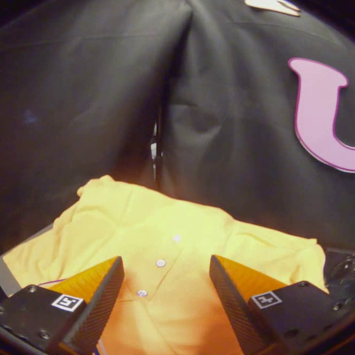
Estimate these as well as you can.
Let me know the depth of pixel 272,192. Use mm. about 429 mm
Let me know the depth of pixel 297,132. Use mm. about 328 mm
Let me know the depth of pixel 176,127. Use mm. about 459 mm
